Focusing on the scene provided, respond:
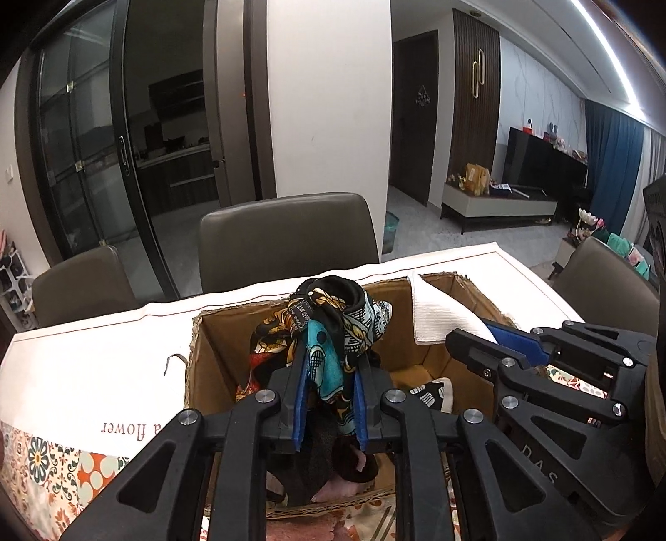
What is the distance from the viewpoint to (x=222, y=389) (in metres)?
0.18

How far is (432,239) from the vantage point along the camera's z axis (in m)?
2.07

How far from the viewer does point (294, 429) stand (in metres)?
0.07

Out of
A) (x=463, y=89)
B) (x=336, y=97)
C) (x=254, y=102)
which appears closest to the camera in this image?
(x=254, y=102)

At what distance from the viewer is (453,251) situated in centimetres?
53.0

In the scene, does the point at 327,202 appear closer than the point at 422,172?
Yes

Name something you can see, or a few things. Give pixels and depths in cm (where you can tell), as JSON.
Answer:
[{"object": "open cardboard box", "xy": [216, 333], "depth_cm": 19.0}, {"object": "small bent wire", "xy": [176, 355]}]

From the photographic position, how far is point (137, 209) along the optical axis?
102.8cm

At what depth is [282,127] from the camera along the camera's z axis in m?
0.97

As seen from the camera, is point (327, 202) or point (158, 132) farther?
point (158, 132)

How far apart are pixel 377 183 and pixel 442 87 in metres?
1.71

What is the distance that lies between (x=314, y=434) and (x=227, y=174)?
1.42 meters

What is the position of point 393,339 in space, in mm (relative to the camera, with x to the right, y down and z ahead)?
(65, 58, 253)

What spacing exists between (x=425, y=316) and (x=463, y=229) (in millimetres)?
2398

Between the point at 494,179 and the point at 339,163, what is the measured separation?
218.6 cm

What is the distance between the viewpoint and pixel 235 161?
1.17 m

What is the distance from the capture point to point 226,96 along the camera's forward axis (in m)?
0.95

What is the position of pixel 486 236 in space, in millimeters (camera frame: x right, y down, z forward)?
(1525, -452, 2142)
